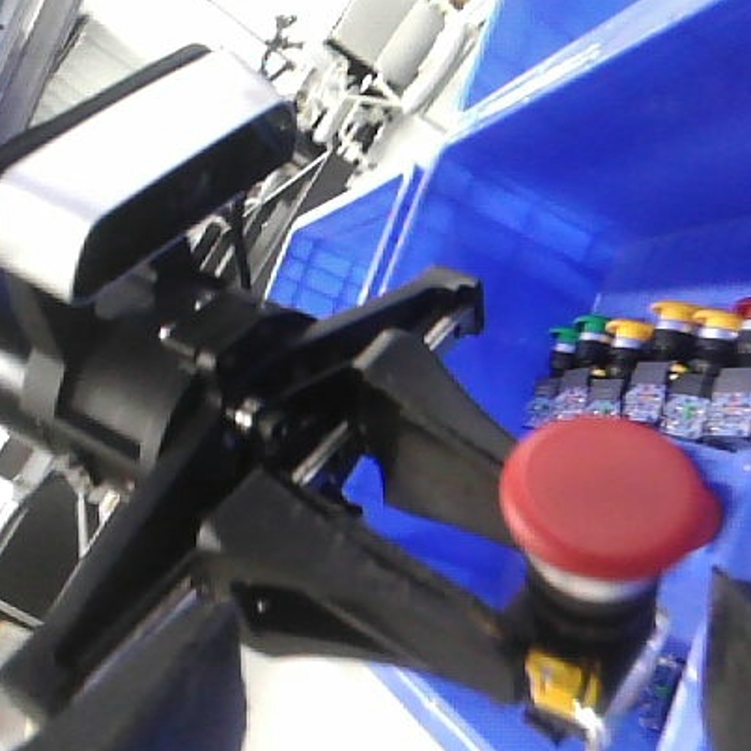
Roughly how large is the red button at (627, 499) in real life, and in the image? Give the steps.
Physical size ≈ 4.1 cm
Edges: (501, 499), (716, 499)
Size in the image = 716 − 501 = 215 px
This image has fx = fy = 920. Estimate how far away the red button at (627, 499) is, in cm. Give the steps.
Depth = focal length × physical size / size in the image = 920 × 4.1 / 215 = 17.5 cm
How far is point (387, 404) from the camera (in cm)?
23.1
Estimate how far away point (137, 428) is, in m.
0.22
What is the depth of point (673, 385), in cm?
53.2
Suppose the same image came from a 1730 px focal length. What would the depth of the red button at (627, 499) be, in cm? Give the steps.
Depth = focal length × physical size / size in the image = 1730 × 4.1 / 215 = 33.0 cm
